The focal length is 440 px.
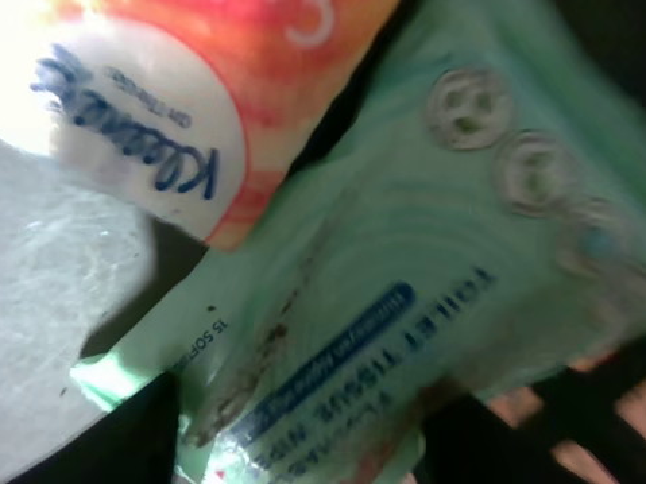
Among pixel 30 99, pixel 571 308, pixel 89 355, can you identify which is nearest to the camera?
pixel 30 99

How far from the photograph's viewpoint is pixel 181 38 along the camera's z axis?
6.2 centimetres

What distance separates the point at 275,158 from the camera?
0.069 m

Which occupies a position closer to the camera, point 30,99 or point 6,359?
point 30,99

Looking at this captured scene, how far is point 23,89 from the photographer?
0.060 meters

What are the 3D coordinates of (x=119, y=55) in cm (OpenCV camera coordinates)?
(-2.9, -2.7, 6.1)

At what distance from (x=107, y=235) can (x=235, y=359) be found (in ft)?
0.134

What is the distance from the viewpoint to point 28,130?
0.062m

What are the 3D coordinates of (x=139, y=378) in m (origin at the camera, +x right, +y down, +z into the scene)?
(-0.037, 0.028, 0.087)

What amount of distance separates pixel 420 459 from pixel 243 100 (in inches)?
2.79

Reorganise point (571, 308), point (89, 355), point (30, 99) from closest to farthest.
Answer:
point (30, 99)
point (571, 308)
point (89, 355)

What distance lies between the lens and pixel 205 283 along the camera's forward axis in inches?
3.12

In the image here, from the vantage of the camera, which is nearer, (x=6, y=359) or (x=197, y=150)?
(x=197, y=150)

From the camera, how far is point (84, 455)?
5.9 cm

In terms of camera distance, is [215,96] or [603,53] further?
[603,53]

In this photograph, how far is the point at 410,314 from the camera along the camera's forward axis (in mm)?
76

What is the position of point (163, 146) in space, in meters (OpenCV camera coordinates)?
(-0.024, -0.014, 0.064)

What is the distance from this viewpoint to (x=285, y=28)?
0.211 feet

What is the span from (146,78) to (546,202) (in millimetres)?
67

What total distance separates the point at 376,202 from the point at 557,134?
0.105ft

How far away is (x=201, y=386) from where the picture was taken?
7.9 cm

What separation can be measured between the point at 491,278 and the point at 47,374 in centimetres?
10.2
